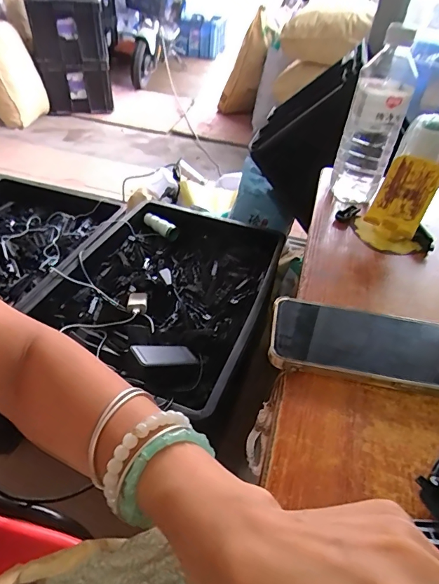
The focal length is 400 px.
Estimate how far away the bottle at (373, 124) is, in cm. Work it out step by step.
Edges: (403, 26), (345, 202)
True span ≈ 24.9 cm
Apparent span = √((403 − 345)² + (202 − 26)²) = 185 px
Distance from the camera = focal length × true span / apparent span = 400 × 24.9 / 185 = 53.8 cm
